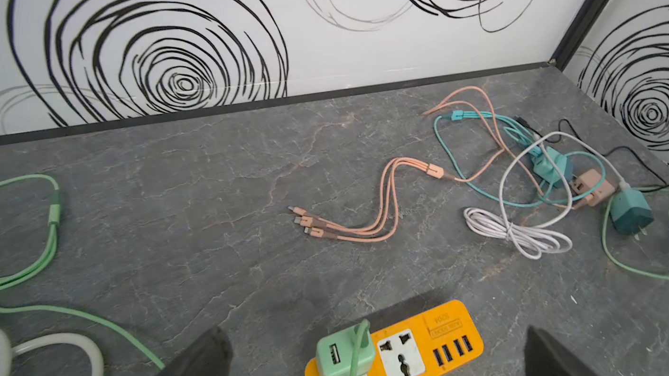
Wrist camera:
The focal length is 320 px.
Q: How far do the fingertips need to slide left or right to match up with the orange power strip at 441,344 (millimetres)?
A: Right: 62mm.
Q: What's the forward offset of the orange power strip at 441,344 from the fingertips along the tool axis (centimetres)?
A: 12.6cm.
